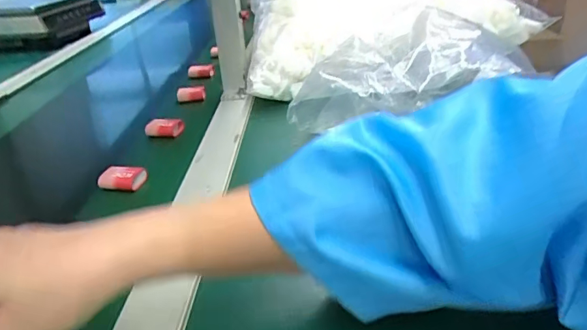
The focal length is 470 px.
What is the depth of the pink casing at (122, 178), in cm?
51.9
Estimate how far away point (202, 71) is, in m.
0.81
